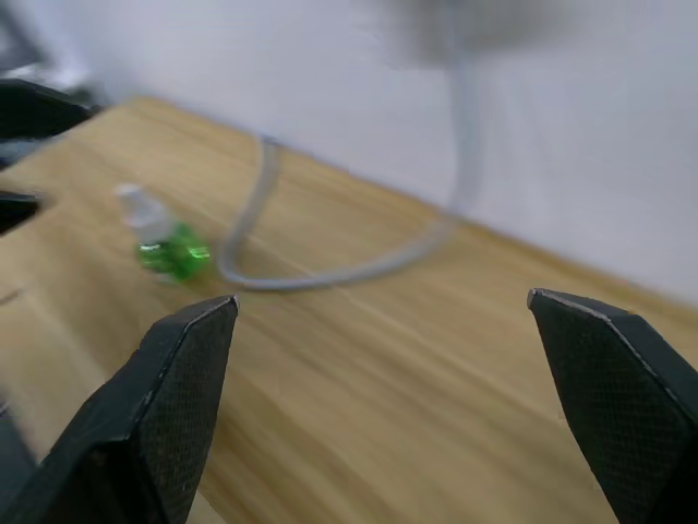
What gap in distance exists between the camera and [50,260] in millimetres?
430

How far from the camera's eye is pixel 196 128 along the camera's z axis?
1.775 feet

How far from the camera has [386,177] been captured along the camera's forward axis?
0.381 metres

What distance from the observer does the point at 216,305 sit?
0.310 feet

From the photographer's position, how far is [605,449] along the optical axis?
7.4 cm

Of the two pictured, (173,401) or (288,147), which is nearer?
(173,401)

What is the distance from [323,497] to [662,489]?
20.4 centimetres

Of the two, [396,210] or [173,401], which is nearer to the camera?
[173,401]

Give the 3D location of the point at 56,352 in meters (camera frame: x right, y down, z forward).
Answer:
(-0.245, 0.071, 0.346)

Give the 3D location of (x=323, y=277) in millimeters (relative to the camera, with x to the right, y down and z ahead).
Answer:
(-22, 10, 330)

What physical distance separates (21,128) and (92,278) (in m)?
0.235

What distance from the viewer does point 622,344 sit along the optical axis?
71 mm

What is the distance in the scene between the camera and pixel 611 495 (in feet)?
0.238

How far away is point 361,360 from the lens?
0.281 metres

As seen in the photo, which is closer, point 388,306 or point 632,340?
point 632,340

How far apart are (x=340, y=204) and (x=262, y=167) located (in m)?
0.118

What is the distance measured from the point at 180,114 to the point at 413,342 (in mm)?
485

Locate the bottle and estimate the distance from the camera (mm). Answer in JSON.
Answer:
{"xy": [165, 243], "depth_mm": 330}
